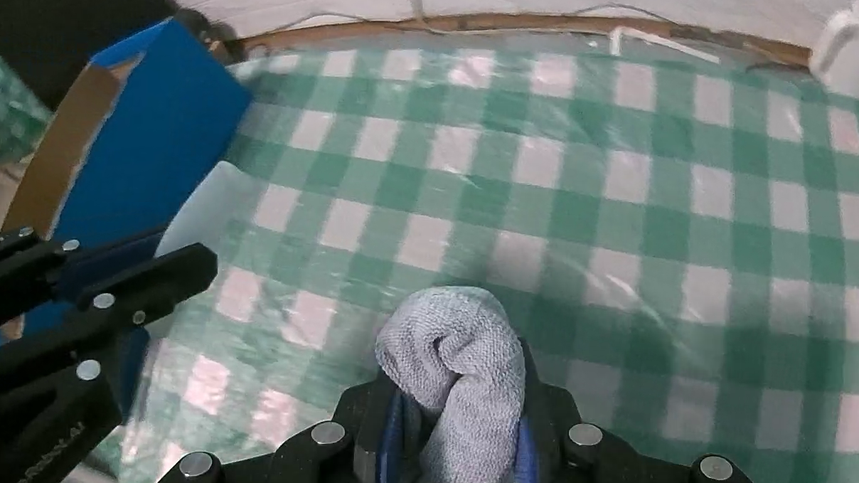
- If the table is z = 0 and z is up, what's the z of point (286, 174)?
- Approx. 0.6 in
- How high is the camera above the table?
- Approx. 9.9 in
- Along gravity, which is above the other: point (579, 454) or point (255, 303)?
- Point (579, 454)
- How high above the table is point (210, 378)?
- Approx. 0.9 in
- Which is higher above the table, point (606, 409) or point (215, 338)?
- Point (215, 338)
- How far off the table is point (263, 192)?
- Approx. 0.7 in
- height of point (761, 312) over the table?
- Approx. 0.0 in
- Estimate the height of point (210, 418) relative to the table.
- Approx. 0.9 in
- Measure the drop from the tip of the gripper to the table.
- Approx. 4.8 in
